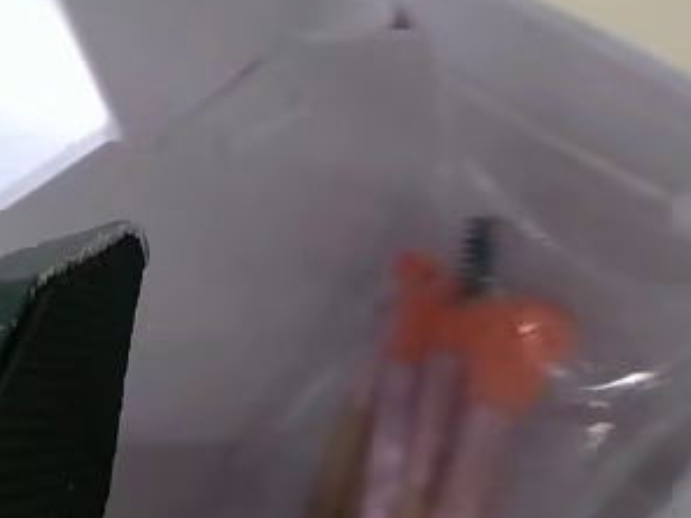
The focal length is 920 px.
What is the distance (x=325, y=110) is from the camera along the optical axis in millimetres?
185

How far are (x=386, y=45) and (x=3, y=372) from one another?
0.444 ft

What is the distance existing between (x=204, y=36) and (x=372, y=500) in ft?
0.34

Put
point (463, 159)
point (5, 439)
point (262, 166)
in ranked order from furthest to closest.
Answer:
point (463, 159) > point (262, 166) > point (5, 439)

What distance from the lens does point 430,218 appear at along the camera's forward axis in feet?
0.75

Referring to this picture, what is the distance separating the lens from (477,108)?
0.677 feet

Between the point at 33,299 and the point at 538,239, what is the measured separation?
150 millimetres

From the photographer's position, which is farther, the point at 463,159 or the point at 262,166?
the point at 463,159

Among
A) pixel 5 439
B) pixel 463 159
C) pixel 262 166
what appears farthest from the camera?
pixel 463 159

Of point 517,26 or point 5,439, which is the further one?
point 517,26

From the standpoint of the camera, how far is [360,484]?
0.20 metres

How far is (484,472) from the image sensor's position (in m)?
0.20

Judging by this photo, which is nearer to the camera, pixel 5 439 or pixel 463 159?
pixel 5 439

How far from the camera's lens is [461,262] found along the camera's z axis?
221 mm

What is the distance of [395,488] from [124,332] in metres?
0.12

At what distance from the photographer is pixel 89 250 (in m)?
0.09

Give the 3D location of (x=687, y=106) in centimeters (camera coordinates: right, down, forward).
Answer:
(6.1, -2.7, 16.0)

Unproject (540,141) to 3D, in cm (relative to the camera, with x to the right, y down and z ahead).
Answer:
(4.2, -2.6, 19.5)

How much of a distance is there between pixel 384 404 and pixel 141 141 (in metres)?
0.09

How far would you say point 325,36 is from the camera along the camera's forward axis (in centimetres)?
17.8

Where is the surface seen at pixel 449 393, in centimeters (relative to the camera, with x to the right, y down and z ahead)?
(2.3, 2.9, 20.7)

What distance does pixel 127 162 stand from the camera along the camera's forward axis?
0.16 meters
